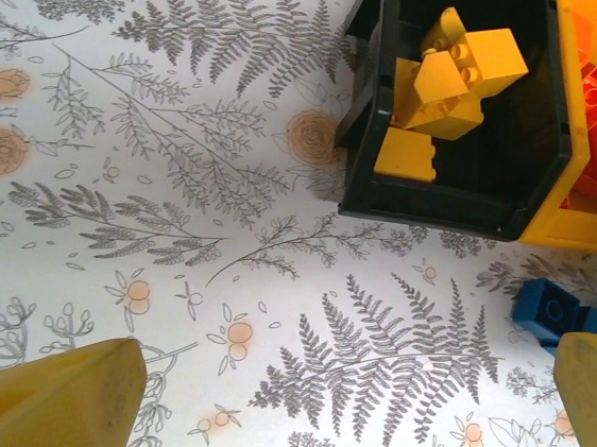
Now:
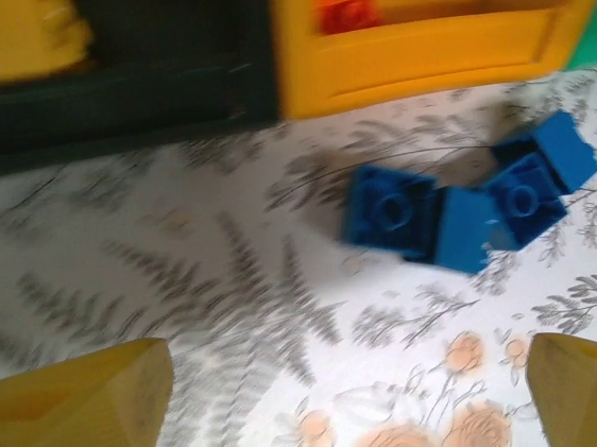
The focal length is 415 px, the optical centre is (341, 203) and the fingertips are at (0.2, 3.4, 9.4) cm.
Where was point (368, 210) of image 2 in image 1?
[543, 304]
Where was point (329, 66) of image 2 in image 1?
[554, 223]
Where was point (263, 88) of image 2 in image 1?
[521, 222]
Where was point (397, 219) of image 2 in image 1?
[556, 316]
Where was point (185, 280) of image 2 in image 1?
[426, 310]
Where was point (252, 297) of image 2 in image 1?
[457, 335]
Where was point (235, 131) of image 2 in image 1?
[484, 236]
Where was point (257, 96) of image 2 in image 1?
[516, 225]
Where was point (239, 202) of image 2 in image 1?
[462, 276]
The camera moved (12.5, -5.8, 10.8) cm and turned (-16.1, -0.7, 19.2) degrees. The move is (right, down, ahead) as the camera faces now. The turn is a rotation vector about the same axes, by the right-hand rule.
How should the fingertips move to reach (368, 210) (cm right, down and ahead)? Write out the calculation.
In image 1: (543, 304)
Lens distortion: small
Without the rotation = (543, 304) rotated by (16.1, 0.7, -19.2) degrees = (551, 115)
Shift in x = 551 − 368 = 183 px
Pixels from centre = 551 − 341 = 210 px
Depth = (focal length × move right − pixels from centre × move ahead) ÷ shift = (415 × 12.5 − 210 × 10.8) ÷ 183 = (5187.5 − 2268) ÷ 183 = 2919.5 ÷ 183 = 16.0 cm
Right of the camera = (x − centre x) × depth ÷ focal length = (368 − 341) × 16.0 ÷ 415 = 1.0 cm
Down from the camera = (y − centre y) × depth ÷ focal length = (210 − 203) × 16.0 ÷ 415 = 0.3 cm
Offset = (right, down, depth) − fingertips = (1.0, 0.3, 16.0) − (0.2, 3.4, 9.4) = (0.8, -3.1, 6.6) cm
Would the fingertips close on that exact spot? no
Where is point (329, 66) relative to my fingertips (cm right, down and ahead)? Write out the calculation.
In image 1: (554, 223)
Lens distortion: small
Without the rotation = (554, 223) rotated by (16.1, 0.7, -19.2) degrees = (546, 29)
Shift in x = 546 − 329 = 217 px
Pixels from centre = 546 − 341 = 205 px
Depth = (focal length × move right − pixels from centre × move ahead) ÷ shift = (415 × 12.5 − 205 × 10.8) ÷ 217 = (5187.5 − 2214) ÷ 217 = 2973.5 ÷ 217 = 13.7 cm
Right of the camera = (x − centre x) × depth ÷ focal length = (329 − 341) × 13.7 ÷ 415 = -0.4 cm
Down from the camera = (y − centre y) × depth ÷ focal length = (66 − 203) × 13.7 ÷ 415 = -4.5 cm
Offset = (right, down, depth) − fingertips = (-0.4, -4.5, 13.7) − (0.2, 3.4, 9.4) = (-0.6, -7.9, 4.3) cm
Would the fingertips close on that exact spot? no
